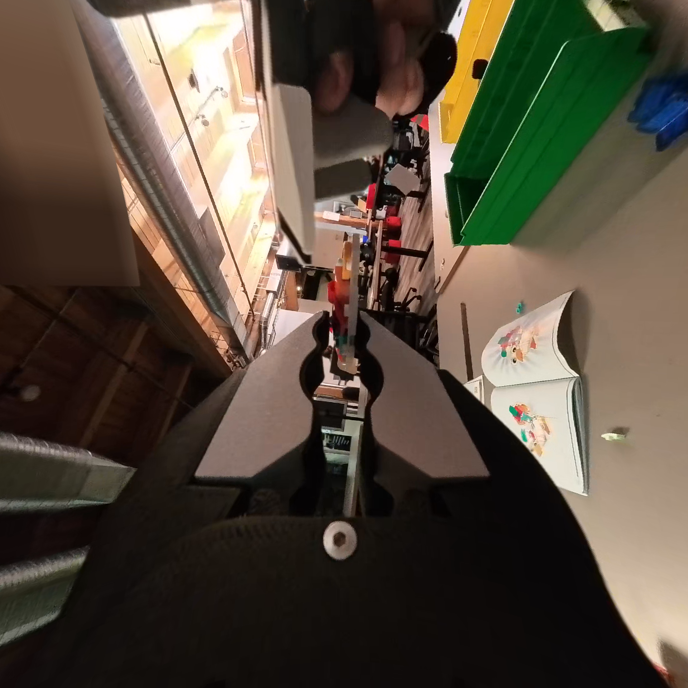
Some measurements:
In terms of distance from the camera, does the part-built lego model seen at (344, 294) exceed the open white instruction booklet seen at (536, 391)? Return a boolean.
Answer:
False
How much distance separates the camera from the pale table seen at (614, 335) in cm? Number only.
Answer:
30.2
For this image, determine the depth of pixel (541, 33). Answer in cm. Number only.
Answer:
42.0
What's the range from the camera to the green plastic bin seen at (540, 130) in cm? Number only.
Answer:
35.9
